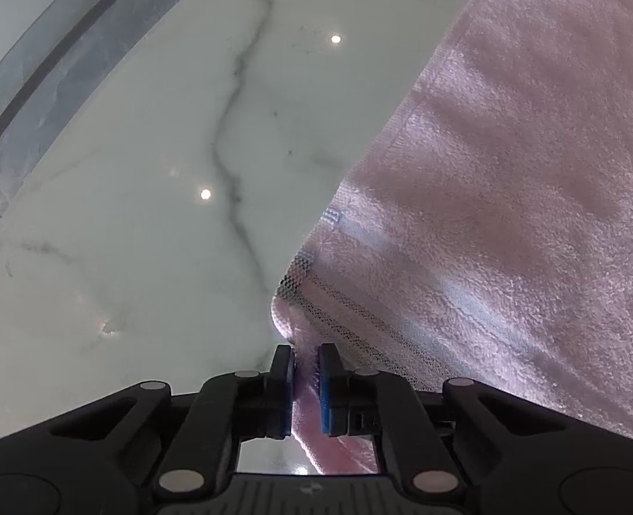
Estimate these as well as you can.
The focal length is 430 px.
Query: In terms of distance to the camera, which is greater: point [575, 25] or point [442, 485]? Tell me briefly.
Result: In this photo, of point [575, 25] and point [442, 485], the more distant one is point [575, 25].
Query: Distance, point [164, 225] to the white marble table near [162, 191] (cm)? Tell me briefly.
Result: The distance from point [164, 225] to the white marble table near [162, 191] is 1.6 cm.
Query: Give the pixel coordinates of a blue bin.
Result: I don't see the blue bin anywhere in the frame.
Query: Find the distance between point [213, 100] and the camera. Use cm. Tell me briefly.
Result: Measured from the camera, point [213, 100] is 18.3 cm away.
